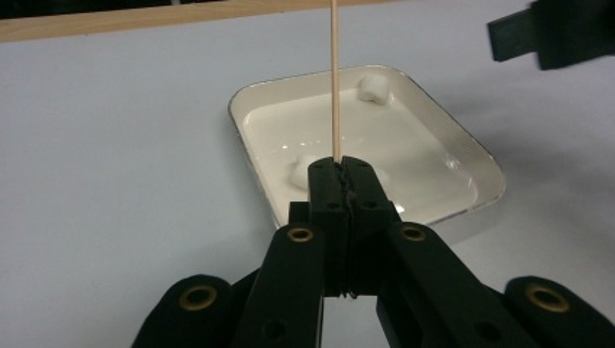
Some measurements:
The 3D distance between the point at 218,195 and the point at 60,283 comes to nine centimetres.
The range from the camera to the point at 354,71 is twenty-six centimetres.
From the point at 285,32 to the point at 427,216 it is twenty-four centimetres.
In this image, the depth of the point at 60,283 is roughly fifteen centimetres.
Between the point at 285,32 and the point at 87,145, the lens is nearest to the point at 87,145.
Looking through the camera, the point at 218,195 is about nineteen centimetres away.
